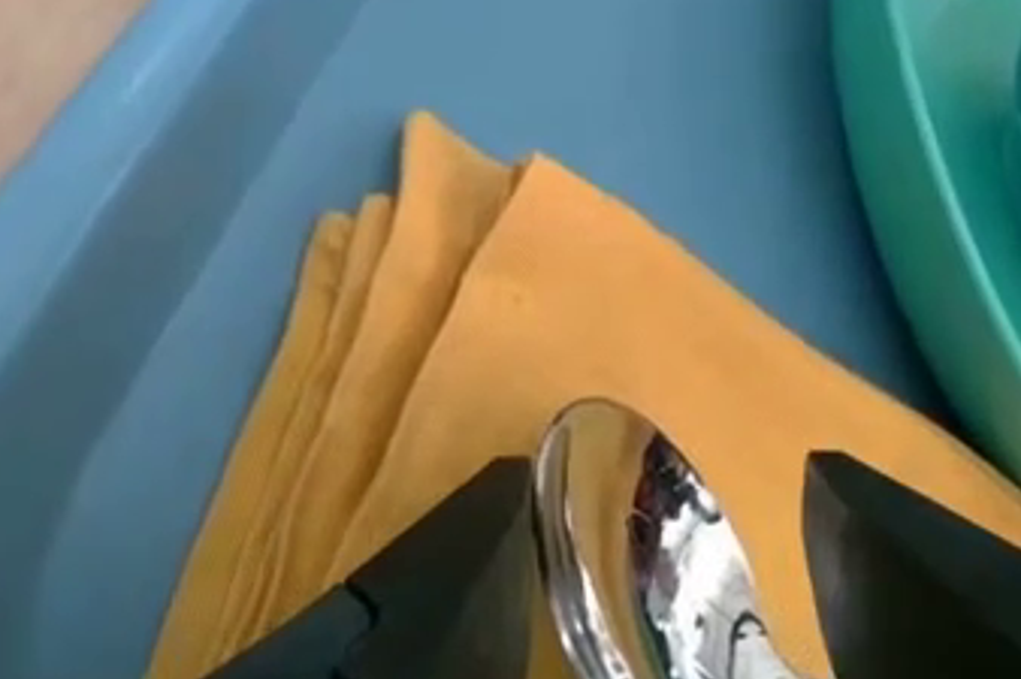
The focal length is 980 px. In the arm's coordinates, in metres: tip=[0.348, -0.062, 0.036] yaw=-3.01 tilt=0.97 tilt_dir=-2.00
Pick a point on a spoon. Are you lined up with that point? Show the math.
Spoon: pixel (660, 592)
Going straight down, the gripper lands at: (615, 498)
Gap right in the picture: about 0.007 m
Gap up in the picture: about -0.010 m
Picture right, in the arm's axes = (cos(yaw), sin(yaw)) = (cos(-3.01), sin(-3.01)) = (-0.991, -0.131)
Picture up, in the arm's axes = (-sin(yaw), cos(yaw)) = (0.131, -0.991)
Move = gap right * picture right + gap up * picture up = 0.007 * (-0.991, -0.131) + (-0.010) * (0.131, -0.991) = (-0.008, 0.009) m
Target = tip + move = (0.348, -0.062) + (-0.008, 0.009) = (0.340, -0.053) m
Distance to move = sqrt((-0.008)^2 + 0.009^2) = 0.012 m
Lined up (within 0.02 m)? 0.012 < 0.02, so yes
